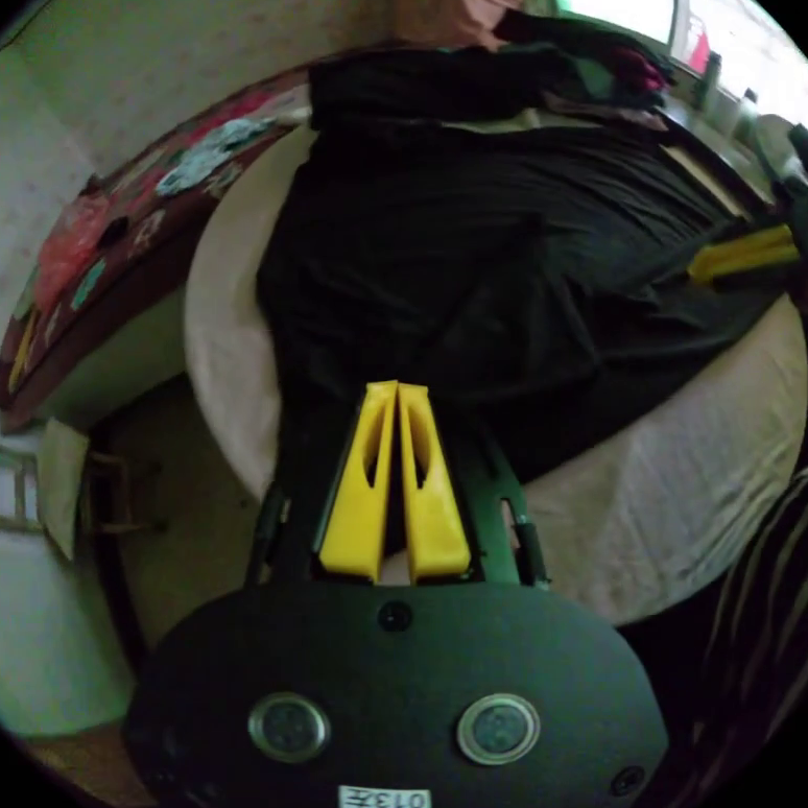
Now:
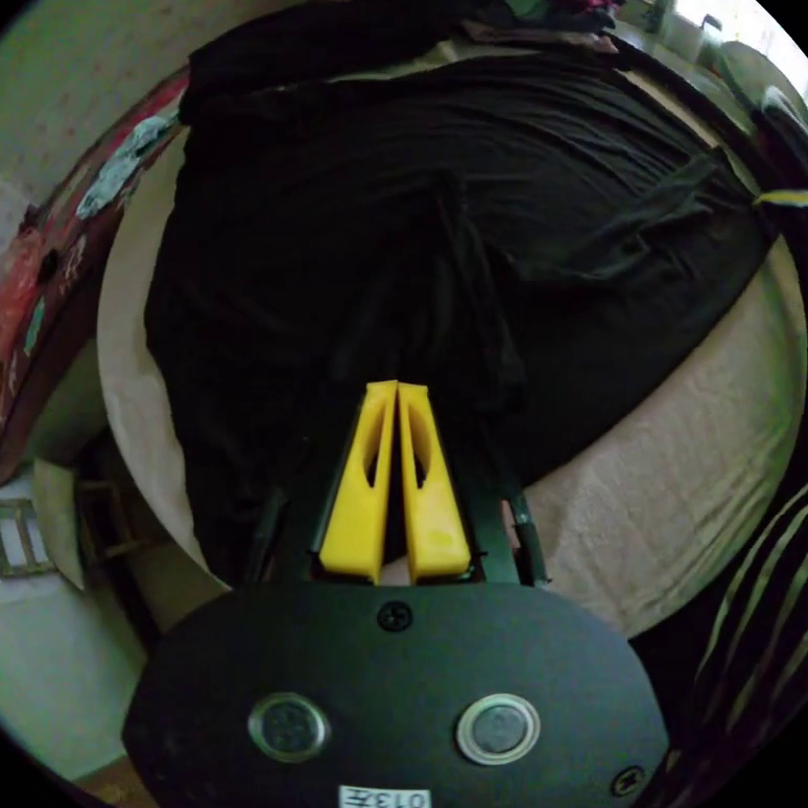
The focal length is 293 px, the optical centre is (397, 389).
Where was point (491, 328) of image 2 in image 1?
[567, 326]
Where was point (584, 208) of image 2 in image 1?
[629, 255]
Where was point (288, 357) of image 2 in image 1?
[406, 327]
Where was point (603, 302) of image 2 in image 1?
[642, 322]
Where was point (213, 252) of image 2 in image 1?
[333, 239]
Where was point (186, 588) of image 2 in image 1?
[175, 578]
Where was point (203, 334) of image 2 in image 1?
[321, 300]
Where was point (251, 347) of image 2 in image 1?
[370, 316]
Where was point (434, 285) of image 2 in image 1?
[527, 292]
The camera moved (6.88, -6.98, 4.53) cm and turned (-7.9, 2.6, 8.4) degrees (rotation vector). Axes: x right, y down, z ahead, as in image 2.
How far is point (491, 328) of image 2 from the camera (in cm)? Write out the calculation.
Match in image 1: (567, 326)
Lens distortion: too large to triangulate
Depth by eye ≈ 18.7 cm
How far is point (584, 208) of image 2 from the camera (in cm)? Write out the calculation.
Match in image 1: (629, 255)
Lens distortion: too large to triangulate
Depth by eye ≈ 20.3 cm
